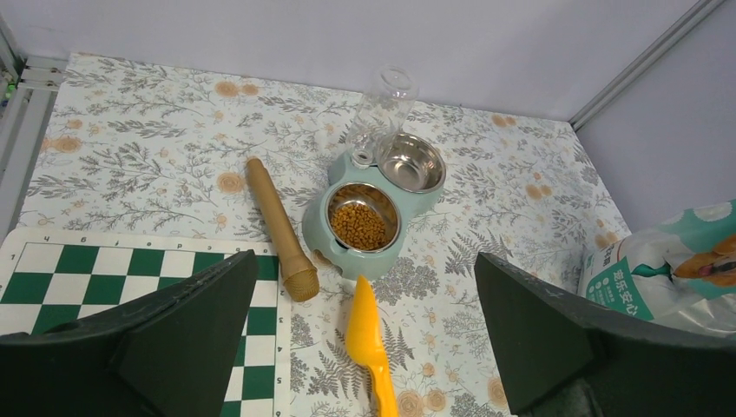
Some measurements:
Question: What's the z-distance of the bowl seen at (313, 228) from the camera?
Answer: About 544 millimeters from the camera.

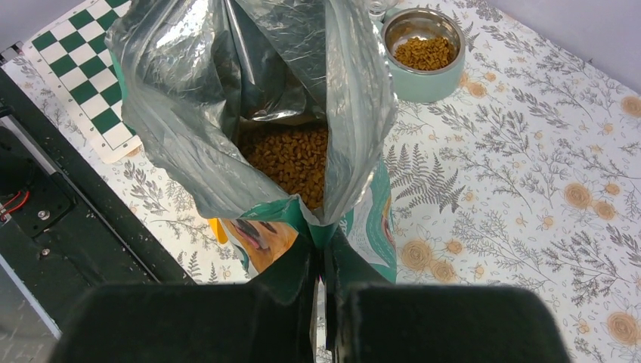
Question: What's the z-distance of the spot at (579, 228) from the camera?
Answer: About 470 millimeters from the camera.

